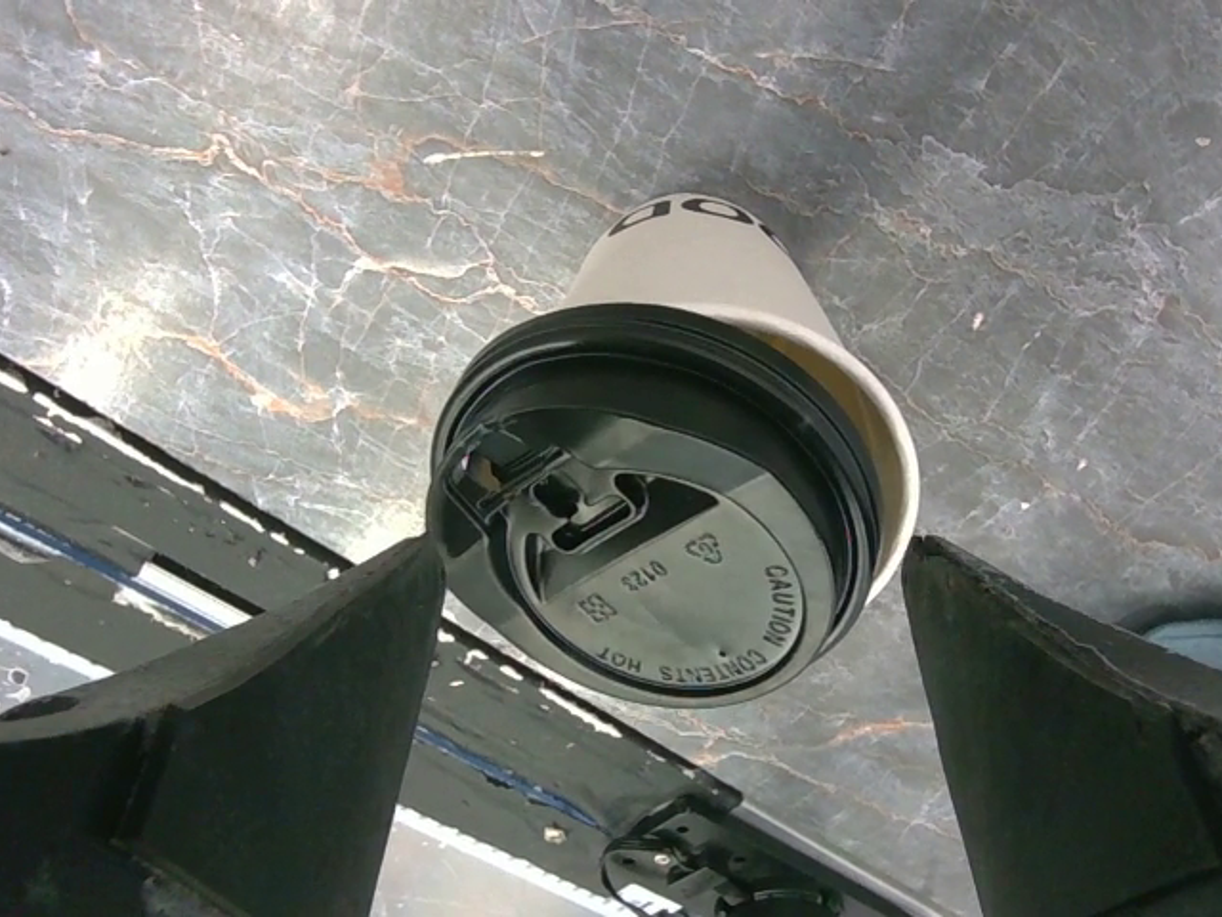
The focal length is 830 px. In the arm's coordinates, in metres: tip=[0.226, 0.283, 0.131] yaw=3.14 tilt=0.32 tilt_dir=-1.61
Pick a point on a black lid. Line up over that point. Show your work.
Black lid: at (652, 511)
Where the gripper would land: (670, 554)
Gap right in the image ≈ -0.003 m
Gap up in the image ≈ 0.009 m
Image right, in the arm's axes = (cos(yaw), sin(yaw)) = (cos(3.14), sin(3.14)) = (-1.000, 0.002)
Image up, in the arm's axes = (-sin(yaw), cos(yaw)) = (-0.002, -1.000)
Move = gap right · image right + gap up · image up = -0.003 · (-1.000, 0.002) + 0.009 · (-0.002, -1.000) = (0.003, -0.009) m
Target = tip + move = (0.226, 0.283) + (0.003, -0.009) = (0.229, 0.274) m
Length of the move = √(0.003² + (-0.009)²) = 0.009 m
Lined up to begin with (within 0.02 m)? 0.009 < 0.02, so yes
